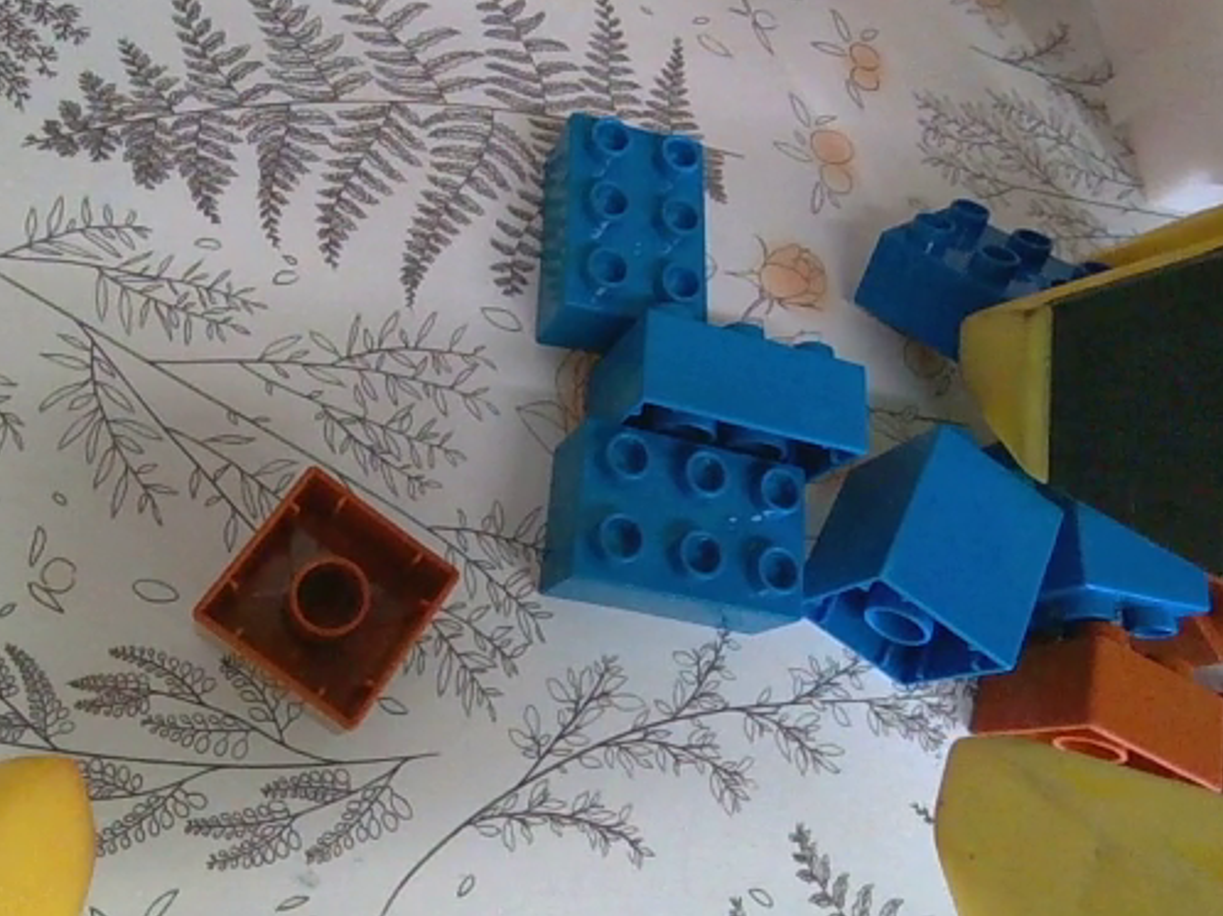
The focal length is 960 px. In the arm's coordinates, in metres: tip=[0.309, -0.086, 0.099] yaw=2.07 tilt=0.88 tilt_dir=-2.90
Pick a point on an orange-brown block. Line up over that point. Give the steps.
Orange-brown block: pixel (330, 593)
Going straight down, the gripper lands at: (374, 815)
Gap right in the image ≈ -0.011 m
Gap up in the image ≈ 0.036 m
Image right, in the arm's axes = (cos(yaw), sin(yaw)) = (cos(2.07), sin(2.07)) = (-0.479, 0.878)
Image up, in the arm's axes = (-sin(yaw), cos(yaw)) = (-0.878, -0.479)
Move = gap right × image right + gap up × image up = -0.011 × (-0.479, 0.878) + 0.036 × (-0.878, -0.479) = (-0.026, -0.027) m
Target = tip + move = (0.309, -0.086) + (-0.026, -0.027) = (0.283, -0.113) m
Distance to move = √((-0.026)² + (-0.027)²) = 0.037 m
Lined up already (within 0.02 m)? 0.037 ≥ 0.02, so no
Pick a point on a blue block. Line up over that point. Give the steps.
Blue block: pixel (625, 187)
Going straight down, the gripper lands at: (374, 815)
Gap right in the image ≈ 0.045 m
Gap up in the image ≈ 0.125 m
Image right, in the arm's axes = (cos(yaw), sin(yaw)) = (cos(2.07), sin(2.07)) = (-0.479, 0.878)
Image up, in the arm's axes = (-sin(yaw), cos(yaw)) = (-0.878, -0.479)
Move = gap right × image right + gap up × image up = 0.045 × (-0.479, 0.878) + 0.125 × (-0.878, -0.479) = (-0.131, -0.020) m
Target = tip + move = (0.309, -0.086) + (-0.131, -0.020) = (0.178, -0.106) m
Distance to move = √((-0.131)² + (-0.020)²) = 0.133 m
Lined up already (within 0.02 m)? 0.133 ≥ 0.02, so no
